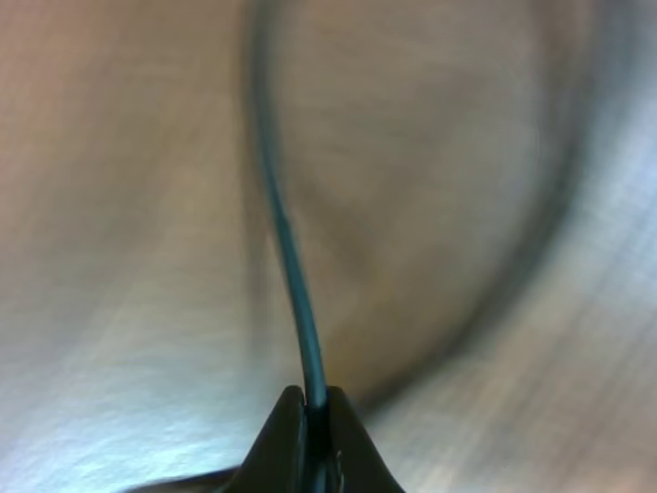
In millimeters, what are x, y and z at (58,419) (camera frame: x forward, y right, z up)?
(111, -70, -45)

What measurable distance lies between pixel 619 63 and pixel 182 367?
0.122 m

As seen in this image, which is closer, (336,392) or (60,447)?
(336,392)

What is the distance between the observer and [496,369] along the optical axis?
0.102m

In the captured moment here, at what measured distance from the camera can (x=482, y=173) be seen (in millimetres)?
101

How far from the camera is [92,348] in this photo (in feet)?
0.361

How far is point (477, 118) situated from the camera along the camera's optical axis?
0.331 feet

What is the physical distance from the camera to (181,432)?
0.109 meters

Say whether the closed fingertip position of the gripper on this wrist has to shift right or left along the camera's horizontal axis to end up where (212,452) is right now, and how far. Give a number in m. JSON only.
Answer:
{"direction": "left", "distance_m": 0.026}

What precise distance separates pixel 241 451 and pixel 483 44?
0.365 ft

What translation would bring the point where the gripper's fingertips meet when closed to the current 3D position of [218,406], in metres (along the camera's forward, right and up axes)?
(0.013, -0.024, -0.004)

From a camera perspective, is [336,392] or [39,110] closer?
[336,392]

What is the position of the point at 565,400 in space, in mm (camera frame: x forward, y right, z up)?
(101, 54, -35)

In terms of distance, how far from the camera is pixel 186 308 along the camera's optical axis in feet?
0.353

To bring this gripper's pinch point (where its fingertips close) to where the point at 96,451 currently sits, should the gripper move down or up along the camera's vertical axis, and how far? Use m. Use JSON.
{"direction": "down", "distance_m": 0.018}

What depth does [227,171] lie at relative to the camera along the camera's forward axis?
0.347ft

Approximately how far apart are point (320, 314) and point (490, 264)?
1.60 inches

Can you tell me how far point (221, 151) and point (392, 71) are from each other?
0.044m

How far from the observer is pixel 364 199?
10.4 centimetres

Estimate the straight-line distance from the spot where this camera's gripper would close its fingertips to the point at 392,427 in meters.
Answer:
0.022

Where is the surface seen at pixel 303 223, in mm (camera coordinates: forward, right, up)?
(105, -6, 5)

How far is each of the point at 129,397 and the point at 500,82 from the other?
4.58 inches

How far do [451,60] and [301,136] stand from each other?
0.038 metres

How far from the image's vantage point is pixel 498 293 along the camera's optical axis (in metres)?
0.102
